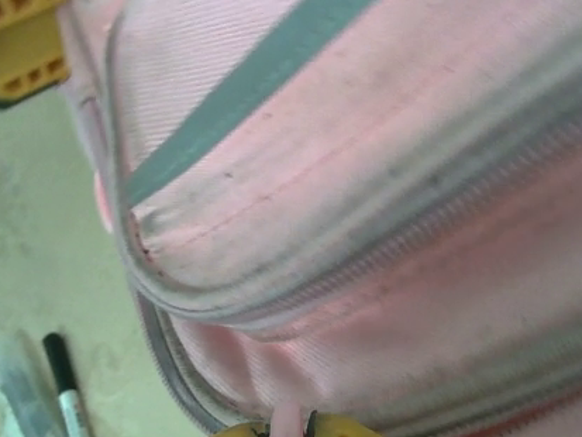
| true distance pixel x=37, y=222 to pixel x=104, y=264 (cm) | 9.7 |
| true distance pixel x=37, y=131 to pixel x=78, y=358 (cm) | 18.8 |
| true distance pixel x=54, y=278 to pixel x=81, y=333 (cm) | 5.2 |
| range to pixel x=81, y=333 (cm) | 34.7 |
